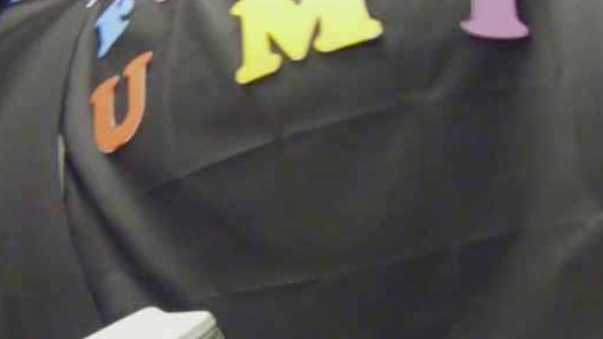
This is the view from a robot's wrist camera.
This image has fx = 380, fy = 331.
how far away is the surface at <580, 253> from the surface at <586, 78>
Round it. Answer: 50 centimeters
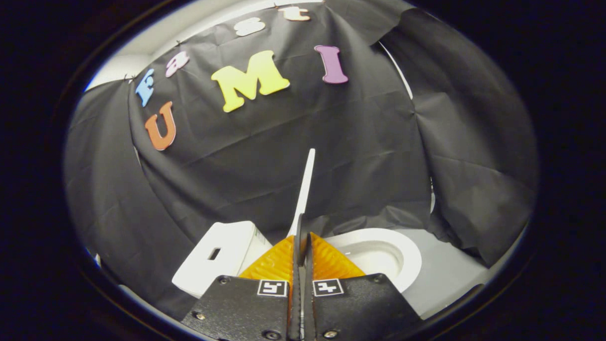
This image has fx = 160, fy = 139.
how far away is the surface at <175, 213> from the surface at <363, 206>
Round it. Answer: 149 centimeters
